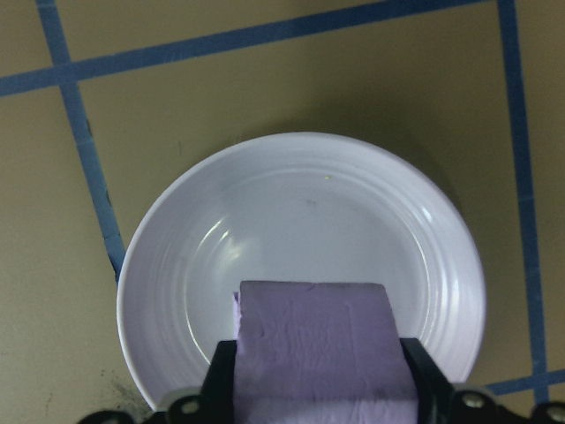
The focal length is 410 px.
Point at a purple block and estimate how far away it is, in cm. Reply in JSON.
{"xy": [317, 340], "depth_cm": 13.5}
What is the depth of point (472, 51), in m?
0.23
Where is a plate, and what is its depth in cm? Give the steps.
Position in the image: (300, 204)
Endpoints: (120, 280), (476, 248)
Size in the image = sqrt((476 - 120)^2 + (280 - 248)^2) = 357 px
Real size ≈ 19.1 cm
Distance from the camera = focal length * real size / size in the image = 410 * 19.1 / 357 = 21.9 cm
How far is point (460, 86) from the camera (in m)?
0.23
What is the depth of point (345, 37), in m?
0.22
